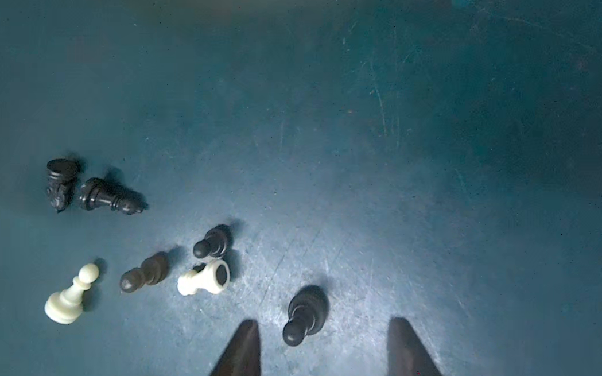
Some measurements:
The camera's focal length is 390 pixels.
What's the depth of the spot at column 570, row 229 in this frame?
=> Looks like 19.2 cm.
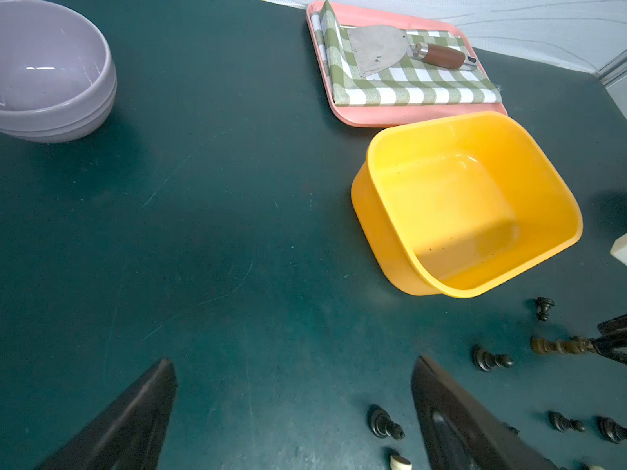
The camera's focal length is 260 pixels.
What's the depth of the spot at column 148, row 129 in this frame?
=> Looks like 25.4 cm.
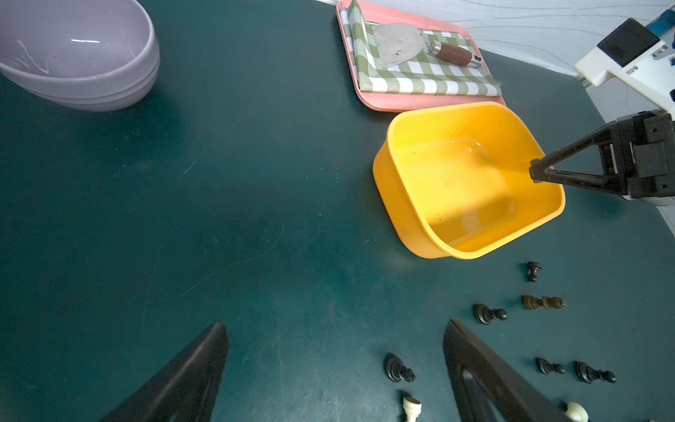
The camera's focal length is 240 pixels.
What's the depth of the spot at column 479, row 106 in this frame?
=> Looks like 31.1 cm.
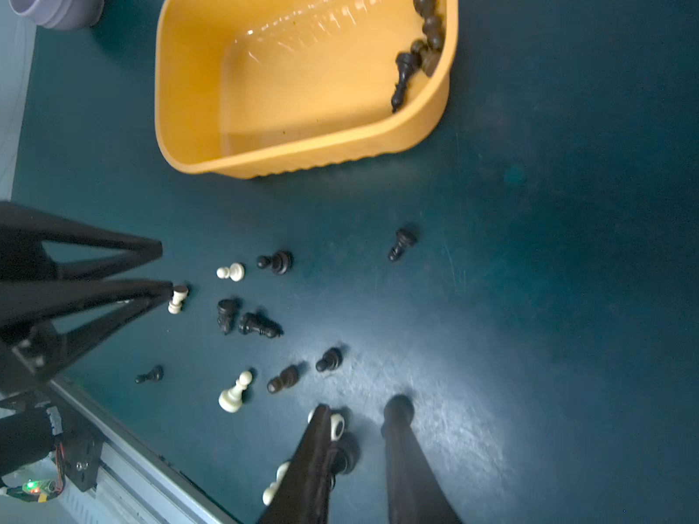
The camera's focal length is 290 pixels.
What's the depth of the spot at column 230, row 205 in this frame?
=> Looks like 30.4 cm.
